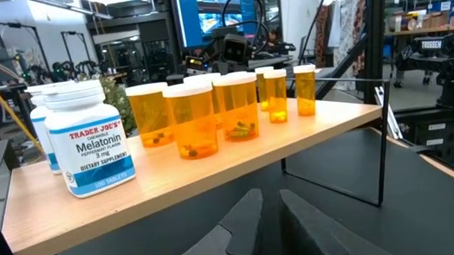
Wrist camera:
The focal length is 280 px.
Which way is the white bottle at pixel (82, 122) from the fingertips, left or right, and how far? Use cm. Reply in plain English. About 12.2 cm to the left.
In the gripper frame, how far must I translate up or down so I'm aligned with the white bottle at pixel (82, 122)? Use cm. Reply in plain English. Just 1.1 cm up.
